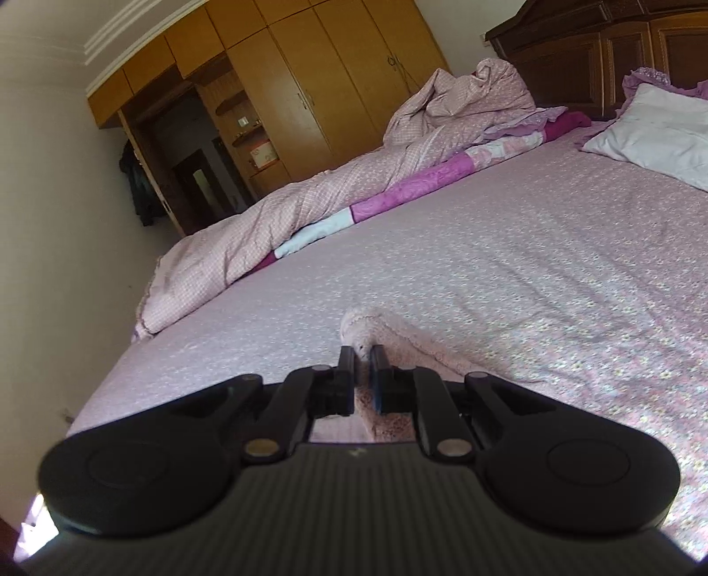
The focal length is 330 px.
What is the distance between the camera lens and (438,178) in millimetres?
963

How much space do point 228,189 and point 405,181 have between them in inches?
114.18

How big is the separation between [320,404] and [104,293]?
8.416 ft

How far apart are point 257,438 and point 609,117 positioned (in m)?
1.272

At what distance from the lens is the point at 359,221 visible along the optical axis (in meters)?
1.011

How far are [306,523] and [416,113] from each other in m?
1.391

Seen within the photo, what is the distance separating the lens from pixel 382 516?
3.9cm

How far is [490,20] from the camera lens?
1.346 meters

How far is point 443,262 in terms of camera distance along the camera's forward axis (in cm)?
54.9

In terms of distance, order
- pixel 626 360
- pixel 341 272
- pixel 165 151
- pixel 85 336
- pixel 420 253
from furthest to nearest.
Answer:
pixel 165 151
pixel 85 336
pixel 341 272
pixel 420 253
pixel 626 360

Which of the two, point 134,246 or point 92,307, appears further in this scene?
point 134,246

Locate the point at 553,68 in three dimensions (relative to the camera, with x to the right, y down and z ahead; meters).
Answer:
(0.805, -0.854, 0.988)

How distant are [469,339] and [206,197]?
3.461m

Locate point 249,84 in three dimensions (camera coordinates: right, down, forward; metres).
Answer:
(-0.890, -1.542, 2.248)

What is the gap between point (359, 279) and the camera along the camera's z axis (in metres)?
0.645

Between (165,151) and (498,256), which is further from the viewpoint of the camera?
(165,151)

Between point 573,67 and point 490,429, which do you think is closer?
point 490,429

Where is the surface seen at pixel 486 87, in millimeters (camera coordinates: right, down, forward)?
(418, -616, 901)

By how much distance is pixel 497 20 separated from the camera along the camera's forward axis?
1.298 m

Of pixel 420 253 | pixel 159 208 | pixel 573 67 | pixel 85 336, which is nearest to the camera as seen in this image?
pixel 420 253

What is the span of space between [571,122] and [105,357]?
2.760 meters

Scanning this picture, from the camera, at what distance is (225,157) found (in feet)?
10.622

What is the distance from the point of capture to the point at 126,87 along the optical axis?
2064mm
